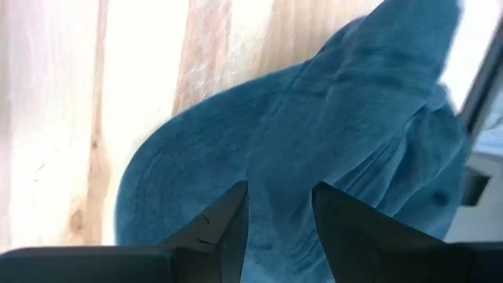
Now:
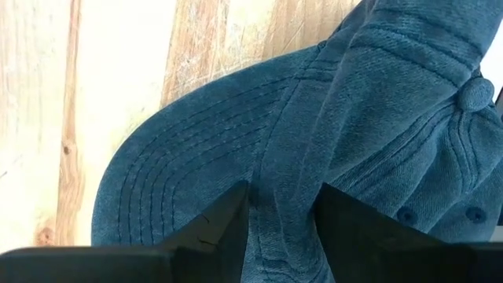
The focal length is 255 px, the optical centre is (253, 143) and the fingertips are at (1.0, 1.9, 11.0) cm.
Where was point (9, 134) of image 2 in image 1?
[46, 131]
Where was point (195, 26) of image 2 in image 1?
[202, 37]
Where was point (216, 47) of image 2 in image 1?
[221, 55]
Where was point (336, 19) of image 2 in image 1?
[323, 31]
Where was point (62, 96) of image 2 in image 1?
[91, 100]
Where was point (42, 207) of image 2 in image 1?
[75, 193]
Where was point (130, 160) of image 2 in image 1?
[145, 161]
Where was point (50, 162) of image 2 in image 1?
[81, 154]
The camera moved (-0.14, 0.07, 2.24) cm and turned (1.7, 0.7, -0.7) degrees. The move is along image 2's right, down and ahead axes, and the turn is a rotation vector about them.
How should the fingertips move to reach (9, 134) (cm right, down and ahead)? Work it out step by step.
Match in image 1: (46, 131)
Lens distortion: small
Corrected for the turn = (46, 131) rotated by (-1.7, -0.7, 0.7) degrees = (41, 136)
Parallax in x = 41 − 9 = 32 px
Pixels from centre = 41 − 253 = -212 px
Depth = (focal length × move right − pixels from centre × move ahead) / parallax = (255 × (-0.14) − (-212) × 2.24) / 32 = (-35.7 − (-474.88)) / 32 = 439.18 / 32 = 13.7 cm
Right of the camera ≈ -13.3 cm
Down from the camera ≈ -0.5 cm
Offset = (right, down, depth) − fingertips = (-13.3, -0.5, 13.7) − (1.0, 1.9, 11.0) = (-14.3, -2.4, 2.7) cm
Is that point where the fingertips would close? no
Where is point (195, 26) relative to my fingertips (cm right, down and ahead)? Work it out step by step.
Match in image 1: (202, 37)
Lens distortion: small
Corrected for the turn = (202, 37) rotated by (-1.7, -0.7, 0.7) degrees = (201, 45)
Parallax in y = 45 − 26 = 19 px
Pixels from centre = 45 − 143 = -98 px
Depth = (focal length × move down − pixels from centre × move ahead) / parallax = (255 × 0.07 − (-98) × 2.24) / 19 = (17.85 − (-219.52)) / 19 = 237.37 / 19 = 12.5 cm
Right of the camera = (x − centre x) × depth / focal length = (195 − 253) × 12.5 / 255 = -2.8 cm
Down from the camera = (y − centre y) × depth / focal length = (26 − 143) × 12.5 / 255 = -5.7 cm
Offset = (right, down, depth) − fingertips = (-2.8, -5.7, 12.5) − (1.0, 1.9, 11.0) = (-3.8, -7.6, 1.5) cm
Is that point where the fingertips would close? no
